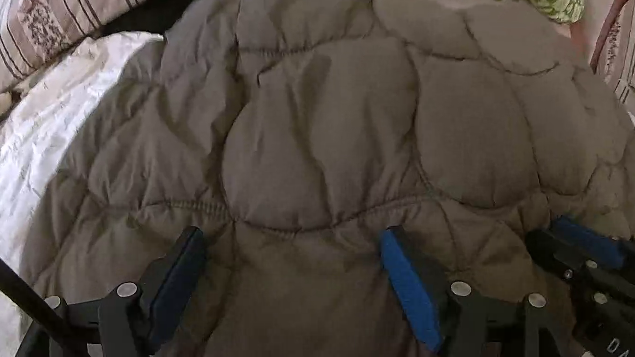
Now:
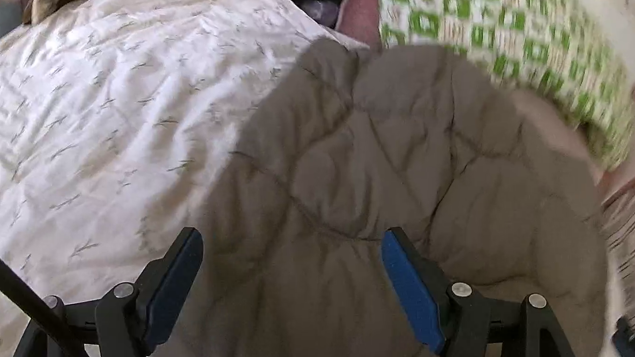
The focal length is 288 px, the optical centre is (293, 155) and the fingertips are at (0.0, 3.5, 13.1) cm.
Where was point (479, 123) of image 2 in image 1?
[272, 22]
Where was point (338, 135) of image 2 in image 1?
[134, 118]
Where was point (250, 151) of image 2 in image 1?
[66, 167]
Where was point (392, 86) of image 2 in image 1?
[181, 48]
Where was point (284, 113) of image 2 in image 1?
[89, 121]
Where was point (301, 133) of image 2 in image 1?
[101, 131]
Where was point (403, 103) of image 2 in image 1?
[189, 54]
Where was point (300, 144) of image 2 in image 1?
[100, 141]
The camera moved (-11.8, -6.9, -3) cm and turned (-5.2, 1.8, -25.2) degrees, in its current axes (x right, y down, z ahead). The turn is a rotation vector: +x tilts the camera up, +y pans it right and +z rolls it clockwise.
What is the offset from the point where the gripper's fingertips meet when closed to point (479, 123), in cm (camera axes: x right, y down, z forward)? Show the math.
Match in image 1: (272, 22)
Lens distortion: too large to triangulate
Depth by eye ≈ 18.2 cm
Right of the camera ≈ 13.9 cm
Down from the camera ≈ -2.4 cm
From the fingertips = (right, down, depth) - fingertips = (13.9, -2.4, 18.2) - (0.0, 3.5, 13.1) = (13.9, -5.9, 5.1) cm
Would closing now pinch that exact spot? no
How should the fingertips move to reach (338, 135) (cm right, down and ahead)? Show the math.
Match in image 1: (134, 118)
Lens distortion: too large to triangulate
Depth by eye ≈ 19.1 cm
Right of the camera = (x - centre x) * depth / focal length = (338 - 293) * 19.1 / 288 = 3.0 cm
Down from the camera = (y - centre y) * depth / focal length = (135 - 155) * 19.1 / 288 = -1.3 cm
From the fingertips = (right, down, depth) - fingertips = (3.0, -1.3, 19.1) - (0.0, 3.5, 13.1) = (3.0, -4.8, 6.0) cm
Would closing now pinch that exact spot? no
